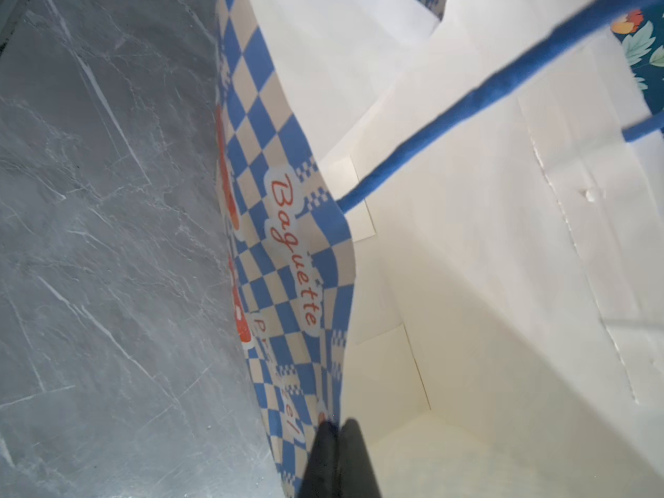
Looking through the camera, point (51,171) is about 12.5 inches away.
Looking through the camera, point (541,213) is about 6.8 inches away.
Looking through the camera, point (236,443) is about 12.9 inches away.
